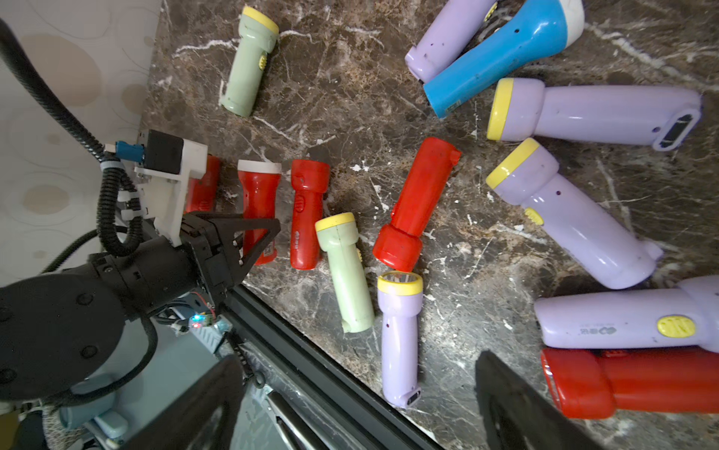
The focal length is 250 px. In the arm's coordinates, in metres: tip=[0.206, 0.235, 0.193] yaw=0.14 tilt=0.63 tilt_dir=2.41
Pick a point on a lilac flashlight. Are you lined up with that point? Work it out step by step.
Lilac flashlight: pixel (398, 285)
Where the gripper would land if it went straight down: (434, 276)
Error right in the image ≈ -0.027 m
Error up in the image ≈ -0.002 m
Image right, in the arm's axes = (cos(yaw), sin(yaw)) = (cos(0.14), sin(0.14)) = (0.990, 0.140)
Image up, in the arm's axes = (-sin(yaw), cos(yaw)) = (-0.140, 0.990)
Move = error right × image right + error up × image up = -0.027 × (0.990, 0.140) + (-0.002) × (-0.140, 0.990) = (-0.026, -0.006) m
Goal = tip + move = (0.206, 0.235) + (-0.026, -0.006) = (0.180, 0.229) m
Distance to move = √((-0.026)² + (-0.006)²) = 0.027 m
Lined up (within 0.02 m)? 0.027 ≥ 0.02, so no
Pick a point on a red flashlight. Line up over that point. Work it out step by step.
Red flashlight: pixel (398, 246)
Where the gripper would land if it went straight down: (434, 276)
Error right in the image ≈ -0.028 m
Error up in the image ≈ 0.031 m
Image right, in the arm's axes = (cos(yaw), sin(yaw)) = (cos(0.14), sin(0.14)) = (0.990, 0.140)
Image up, in the arm's axes = (-sin(yaw), cos(yaw)) = (-0.140, 0.990)
Move = error right × image right + error up × image up = -0.028 × (0.990, 0.140) + 0.031 × (-0.140, 0.990) = (-0.032, 0.027) m
Goal = tip + move = (0.206, 0.235) + (-0.032, 0.027) = (0.174, 0.262) m
Distance to move = √((-0.032)² + 0.027²) = 0.042 m
Lined up already (within 0.02 m)? 0.042 ≥ 0.02, so no
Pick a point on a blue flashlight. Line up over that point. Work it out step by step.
Blue flashlight: pixel (545, 27)
Where the gripper would land if it went straight down: (434, 276)
Error right in the image ≈ 0.084 m
Error up in the image ≈ 0.188 m
Image right, in the arm's axes = (cos(yaw), sin(yaw)) = (cos(0.14), sin(0.14)) = (0.990, 0.140)
Image up, in the arm's axes = (-sin(yaw), cos(yaw)) = (-0.140, 0.990)
Move = error right × image right + error up × image up = 0.084 × (0.990, 0.140) + 0.188 × (-0.140, 0.990) = (0.057, 0.198) m
Goal = tip + move = (0.206, 0.235) + (0.057, 0.198) = (0.263, 0.433) m
Distance to move = √(0.057² + 0.198²) = 0.206 m
Lined up already (within 0.02 m)? 0.206 ≥ 0.02, so no
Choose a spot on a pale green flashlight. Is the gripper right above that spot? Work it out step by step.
Pale green flashlight: pixel (258, 29)
Where the gripper would land if it went straight down: (434, 276)
Error right in the image ≈ -0.211 m
Error up in the image ≈ 0.277 m
Image right, in the arm's axes = (cos(yaw), sin(yaw)) = (cos(0.14), sin(0.14)) = (0.990, 0.140)
Image up, in the arm's axes = (-sin(yaw), cos(yaw)) = (-0.140, 0.990)
Move = error right × image right + error up × image up = -0.211 × (0.990, 0.140) + 0.277 × (-0.140, 0.990) = (-0.248, 0.245) m
Goal = tip + move = (0.206, 0.235) + (-0.248, 0.245) = (-0.042, 0.480) m
Distance to move = √((-0.248)² + 0.245²) = 0.349 m
Lined up (within 0.02 m)? 0.349 ≥ 0.02, so no
